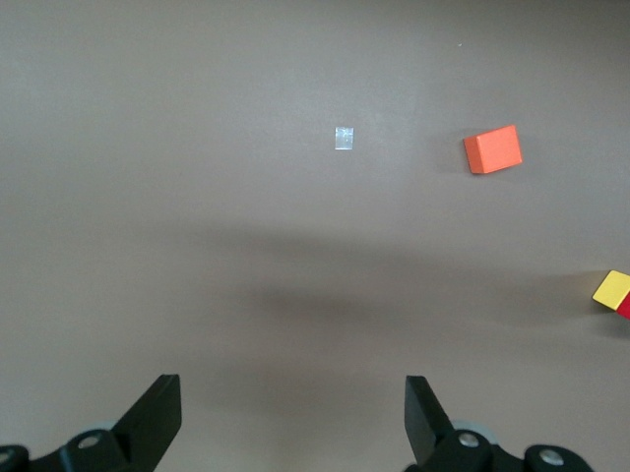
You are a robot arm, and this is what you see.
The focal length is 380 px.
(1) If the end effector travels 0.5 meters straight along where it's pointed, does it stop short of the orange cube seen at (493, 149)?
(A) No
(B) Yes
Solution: A
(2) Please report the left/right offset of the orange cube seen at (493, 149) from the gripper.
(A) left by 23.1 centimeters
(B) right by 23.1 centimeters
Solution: B
